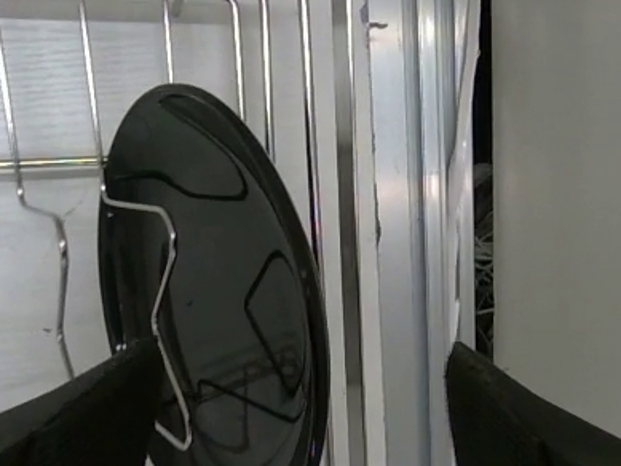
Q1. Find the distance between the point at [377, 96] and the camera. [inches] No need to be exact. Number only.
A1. 12

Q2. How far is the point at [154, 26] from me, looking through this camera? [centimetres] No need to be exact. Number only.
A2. 27

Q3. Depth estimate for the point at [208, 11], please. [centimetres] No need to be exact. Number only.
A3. 27

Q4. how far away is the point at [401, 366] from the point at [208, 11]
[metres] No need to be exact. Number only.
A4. 0.20

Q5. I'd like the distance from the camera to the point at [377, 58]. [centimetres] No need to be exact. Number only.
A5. 31

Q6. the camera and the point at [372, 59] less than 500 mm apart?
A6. Yes

